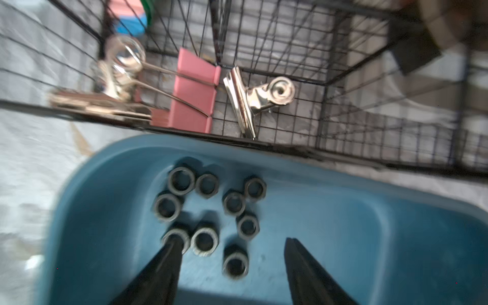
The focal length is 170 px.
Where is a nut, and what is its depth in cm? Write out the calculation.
Pixel: (168, 204)
Opposite edges: (160, 219), (173, 195)
Size in pixels = sqrt((173 - 160)**2 + (219 - 195)**2) = 27 px
Real size ~ 2.0 cm
Distance from the camera = focal length * real size / size in pixels = 170 * 2.0 / 27 = 12.6 cm
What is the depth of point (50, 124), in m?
0.141
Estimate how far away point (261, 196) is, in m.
0.138
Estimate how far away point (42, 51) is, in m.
0.140
